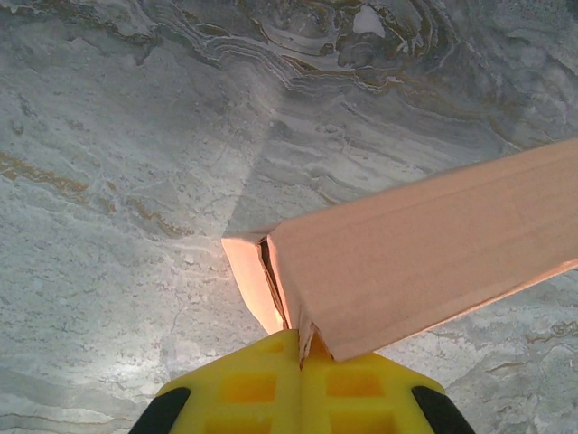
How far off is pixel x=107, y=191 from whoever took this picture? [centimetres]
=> 17.3 cm
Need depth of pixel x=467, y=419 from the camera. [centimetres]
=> 24.1 cm
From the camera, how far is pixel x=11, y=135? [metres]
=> 0.161 m
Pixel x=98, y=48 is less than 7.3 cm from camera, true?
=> No
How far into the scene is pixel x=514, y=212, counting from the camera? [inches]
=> 4.6 in
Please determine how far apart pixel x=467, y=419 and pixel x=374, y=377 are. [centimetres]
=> 22.9 cm
